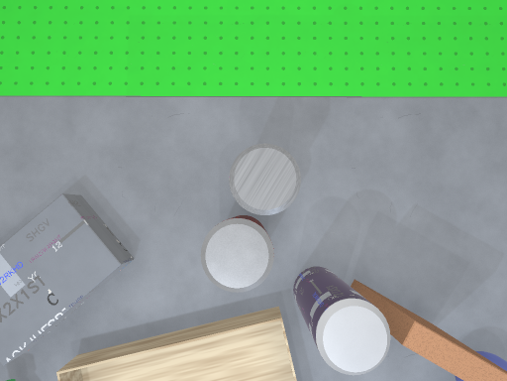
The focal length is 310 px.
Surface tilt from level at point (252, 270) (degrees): 0
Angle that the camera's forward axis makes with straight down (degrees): 4
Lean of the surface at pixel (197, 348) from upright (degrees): 90
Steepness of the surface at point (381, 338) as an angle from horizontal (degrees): 2
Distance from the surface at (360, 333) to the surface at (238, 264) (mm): 98
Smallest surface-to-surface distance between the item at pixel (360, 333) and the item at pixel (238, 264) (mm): 47
